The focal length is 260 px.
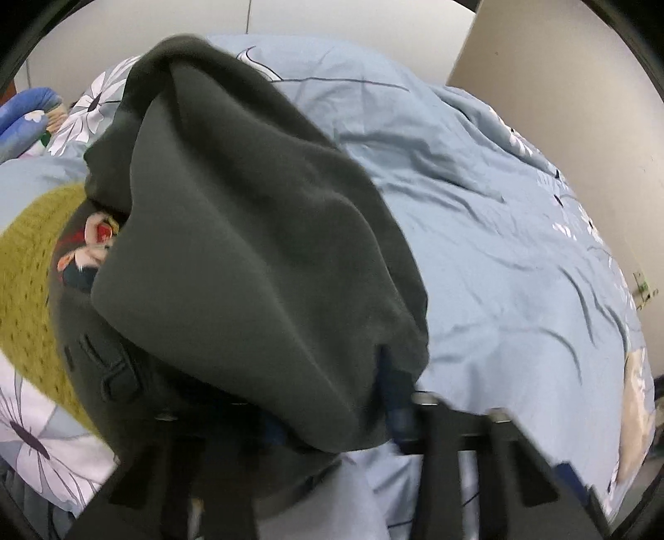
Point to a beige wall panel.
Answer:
(560, 83)

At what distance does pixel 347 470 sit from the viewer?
0.153m

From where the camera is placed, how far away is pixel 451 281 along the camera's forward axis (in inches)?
10.64

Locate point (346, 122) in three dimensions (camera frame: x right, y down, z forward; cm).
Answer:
(2.0, -21.3, 28.7)

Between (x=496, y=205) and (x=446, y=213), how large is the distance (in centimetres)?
11.0

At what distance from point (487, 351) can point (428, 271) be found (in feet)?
0.363

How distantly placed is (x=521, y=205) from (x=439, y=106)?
26.4 cm

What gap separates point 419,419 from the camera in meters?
0.067

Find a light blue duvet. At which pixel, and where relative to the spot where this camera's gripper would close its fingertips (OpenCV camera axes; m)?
(498, 249), offset (0.242, -0.087, 0.179)

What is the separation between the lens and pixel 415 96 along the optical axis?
30.0cm

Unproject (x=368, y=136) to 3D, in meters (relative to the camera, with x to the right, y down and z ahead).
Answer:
(0.051, -0.201, 0.301)

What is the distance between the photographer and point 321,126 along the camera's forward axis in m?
0.287

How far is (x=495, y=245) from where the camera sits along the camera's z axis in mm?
314

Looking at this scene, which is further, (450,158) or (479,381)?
(450,158)

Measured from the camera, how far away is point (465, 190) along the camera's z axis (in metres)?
0.347

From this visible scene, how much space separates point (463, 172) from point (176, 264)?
41.8 centimetres

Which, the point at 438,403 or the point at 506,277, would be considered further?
the point at 506,277

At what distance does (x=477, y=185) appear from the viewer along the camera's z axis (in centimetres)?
34.7

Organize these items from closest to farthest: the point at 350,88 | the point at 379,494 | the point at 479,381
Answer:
the point at 379,494
the point at 479,381
the point at 350,88

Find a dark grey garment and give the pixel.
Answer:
[249, 258]
